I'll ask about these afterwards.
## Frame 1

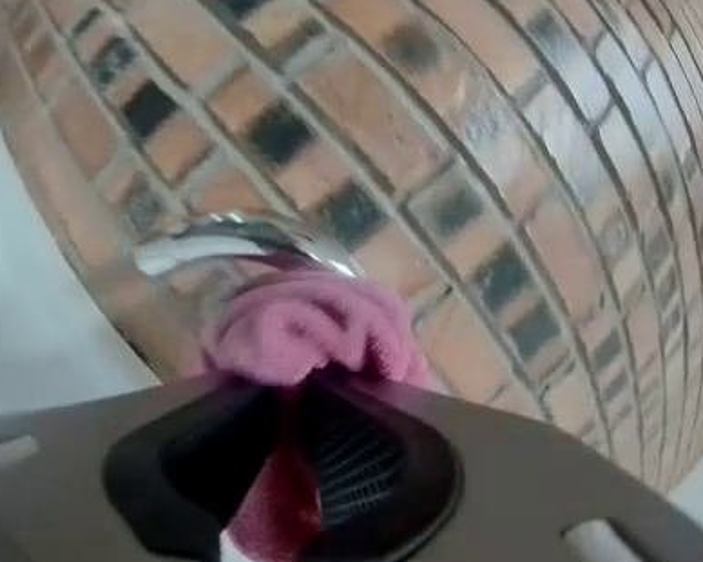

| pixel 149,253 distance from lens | 9.6 centimeters |
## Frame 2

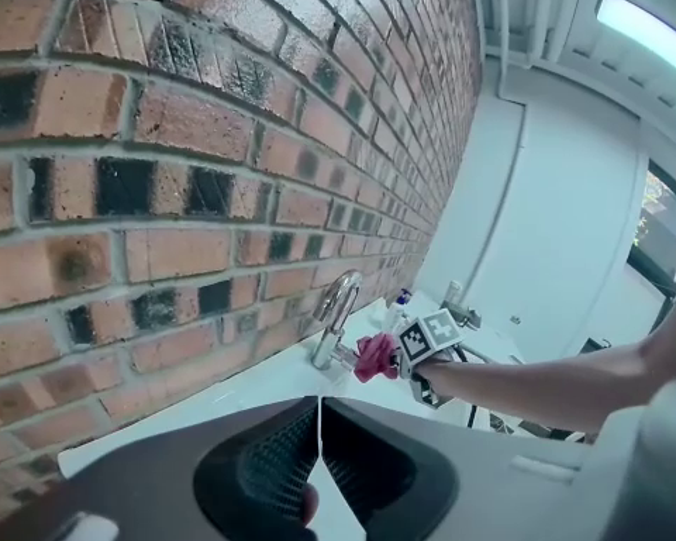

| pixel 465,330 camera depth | 105.2 centimeters |
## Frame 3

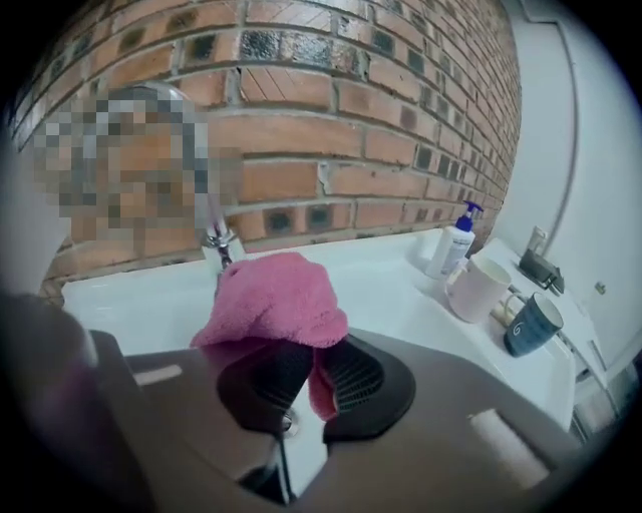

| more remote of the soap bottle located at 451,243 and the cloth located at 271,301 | the soap bottle |
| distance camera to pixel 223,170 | 15.6 centimeters |
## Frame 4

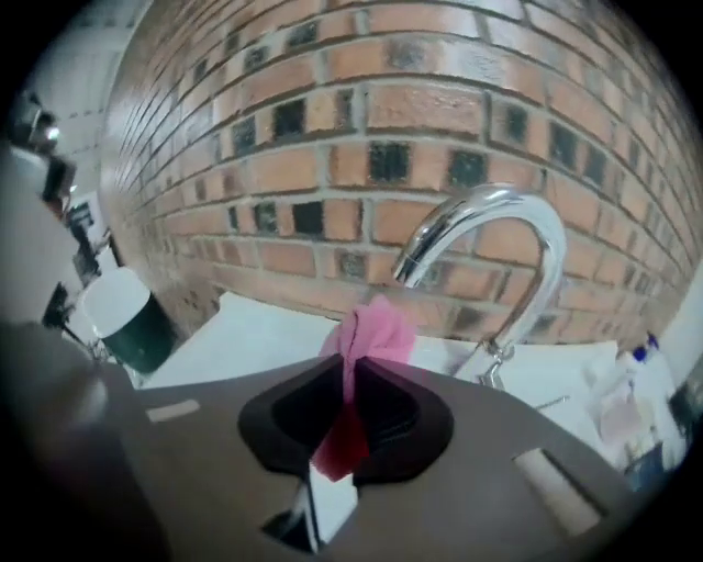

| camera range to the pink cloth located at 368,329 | 10.4 centimeters |
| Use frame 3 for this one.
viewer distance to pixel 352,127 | 17.5 centimeters |
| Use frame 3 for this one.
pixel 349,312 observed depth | 21.8 centimeters |
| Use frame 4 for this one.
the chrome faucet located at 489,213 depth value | 7.2 centimeters |
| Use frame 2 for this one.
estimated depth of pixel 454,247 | 140.7 centimeters |
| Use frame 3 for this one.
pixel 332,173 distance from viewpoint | 21.0 centimeters |
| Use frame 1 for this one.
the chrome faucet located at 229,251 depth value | 9.9 centimeters |
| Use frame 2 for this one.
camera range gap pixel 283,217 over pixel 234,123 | 10.8 centimeters |
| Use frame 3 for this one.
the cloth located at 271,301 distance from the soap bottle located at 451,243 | 31.7 centimeters |
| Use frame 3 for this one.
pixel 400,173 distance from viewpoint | 24.2 centimeters |
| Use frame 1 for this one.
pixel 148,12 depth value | 12.0 centimeters |
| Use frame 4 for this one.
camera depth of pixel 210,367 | 23.0 centimeters |
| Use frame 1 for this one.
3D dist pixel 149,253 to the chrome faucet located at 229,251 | 3.8 centimeters |
